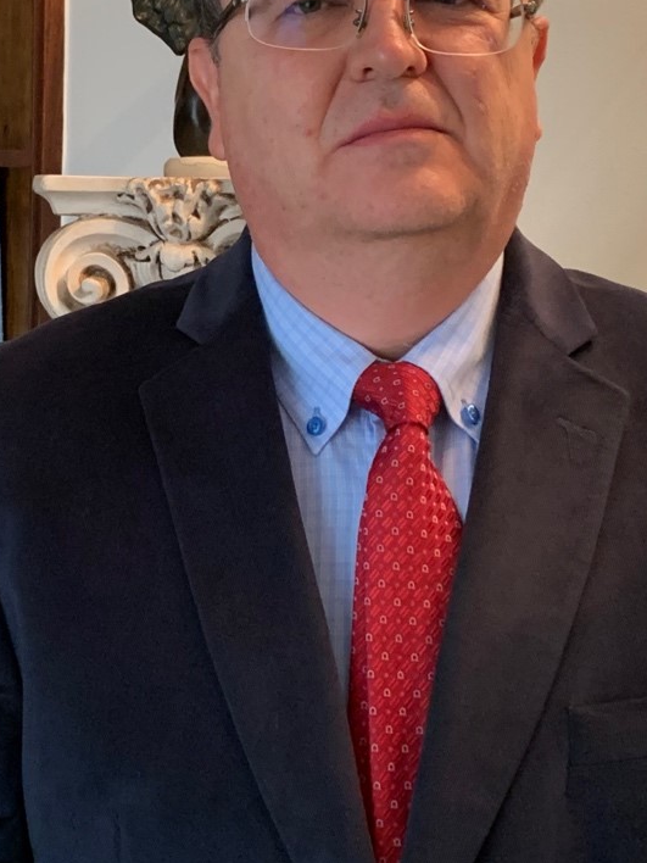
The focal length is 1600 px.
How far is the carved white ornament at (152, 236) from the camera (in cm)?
183.1
